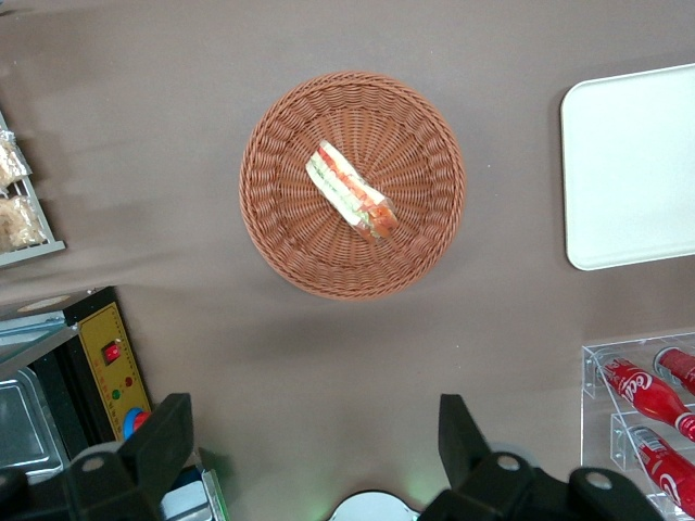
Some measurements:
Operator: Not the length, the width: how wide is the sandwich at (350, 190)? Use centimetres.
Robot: My estimate is 4.8 centimetres.
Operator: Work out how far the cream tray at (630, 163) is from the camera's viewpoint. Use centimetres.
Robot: I'd estimate 59.2 centimetres.
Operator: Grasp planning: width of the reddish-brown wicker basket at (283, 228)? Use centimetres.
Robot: 29.0 centimetres, roughly.
